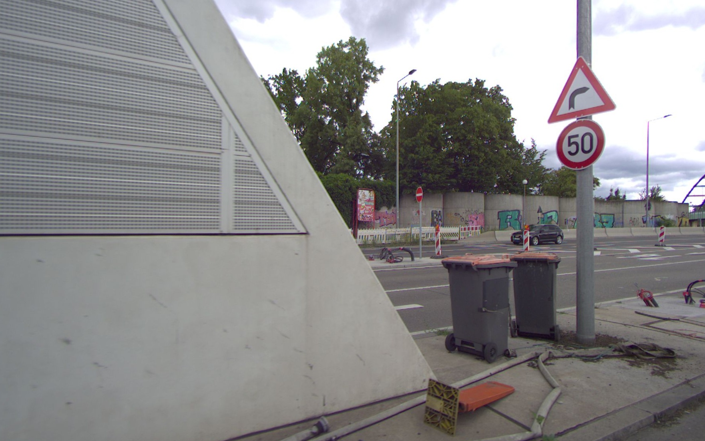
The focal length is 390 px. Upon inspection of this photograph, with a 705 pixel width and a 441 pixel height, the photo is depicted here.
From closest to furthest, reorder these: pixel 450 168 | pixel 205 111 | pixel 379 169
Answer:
pixel 205 111 < pixel 450 168 < pixel 379 169

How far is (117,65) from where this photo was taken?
2.32 m

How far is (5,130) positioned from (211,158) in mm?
1009

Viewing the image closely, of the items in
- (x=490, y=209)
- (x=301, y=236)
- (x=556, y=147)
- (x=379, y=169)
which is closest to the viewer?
(x=301, y=236)

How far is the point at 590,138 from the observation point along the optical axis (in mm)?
4596

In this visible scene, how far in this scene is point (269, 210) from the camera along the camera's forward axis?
2.74 meters

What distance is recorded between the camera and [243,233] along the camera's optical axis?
8.82ft

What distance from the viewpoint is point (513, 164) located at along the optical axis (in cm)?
4291

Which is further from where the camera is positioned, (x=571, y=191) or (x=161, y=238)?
(x=571, y=191)

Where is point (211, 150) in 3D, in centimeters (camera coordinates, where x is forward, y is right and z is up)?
(257, -91, 43)

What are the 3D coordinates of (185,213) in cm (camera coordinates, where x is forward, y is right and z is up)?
(249, -104, 4)

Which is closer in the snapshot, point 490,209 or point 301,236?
point 301,236

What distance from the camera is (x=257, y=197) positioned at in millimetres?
2713

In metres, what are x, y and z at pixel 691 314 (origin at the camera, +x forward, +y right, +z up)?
(6.07, 5.35, -1.42)

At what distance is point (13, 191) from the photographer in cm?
209

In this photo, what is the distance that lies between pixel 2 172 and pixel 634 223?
5510 cm

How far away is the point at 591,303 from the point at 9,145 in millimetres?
7985

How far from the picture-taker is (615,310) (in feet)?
21.1

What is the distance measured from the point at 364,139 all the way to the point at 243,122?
1478 inches

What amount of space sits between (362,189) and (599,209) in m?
31.8

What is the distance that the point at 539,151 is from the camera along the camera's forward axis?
43732 millimetres

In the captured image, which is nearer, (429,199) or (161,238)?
(161,238)

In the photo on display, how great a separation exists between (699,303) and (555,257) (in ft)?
32.5
